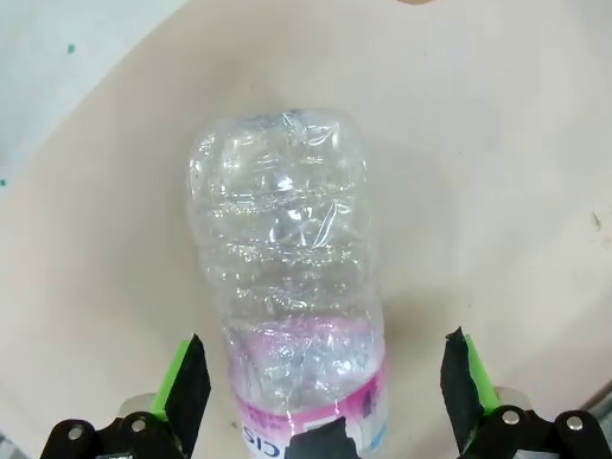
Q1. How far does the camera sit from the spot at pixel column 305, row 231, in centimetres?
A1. 11.2 cm

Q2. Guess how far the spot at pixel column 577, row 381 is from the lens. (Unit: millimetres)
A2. 188 mm

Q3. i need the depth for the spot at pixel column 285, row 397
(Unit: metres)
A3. 0.118 m

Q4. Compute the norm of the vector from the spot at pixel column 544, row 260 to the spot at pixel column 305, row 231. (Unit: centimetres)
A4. 11.6 cm

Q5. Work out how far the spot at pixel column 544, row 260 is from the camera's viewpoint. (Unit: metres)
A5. 0.165 m

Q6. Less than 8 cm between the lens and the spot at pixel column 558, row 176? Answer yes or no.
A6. No

